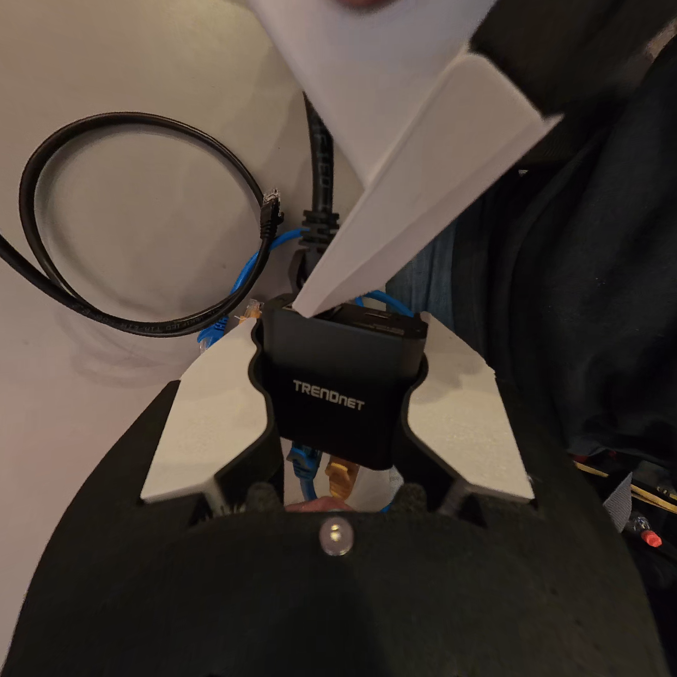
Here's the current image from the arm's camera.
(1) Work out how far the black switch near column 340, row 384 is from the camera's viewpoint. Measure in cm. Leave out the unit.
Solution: 9.0
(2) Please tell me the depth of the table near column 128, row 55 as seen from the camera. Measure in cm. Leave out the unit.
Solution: 17.7
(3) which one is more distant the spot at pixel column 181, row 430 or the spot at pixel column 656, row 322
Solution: spot at pixel column 656, row 322
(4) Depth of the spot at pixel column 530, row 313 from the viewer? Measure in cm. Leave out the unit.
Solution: 28.0
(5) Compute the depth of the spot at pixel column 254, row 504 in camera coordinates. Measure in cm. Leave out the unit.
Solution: 5.7
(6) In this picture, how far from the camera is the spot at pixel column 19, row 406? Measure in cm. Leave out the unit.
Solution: 18.6
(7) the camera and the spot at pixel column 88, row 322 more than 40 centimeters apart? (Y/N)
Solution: N
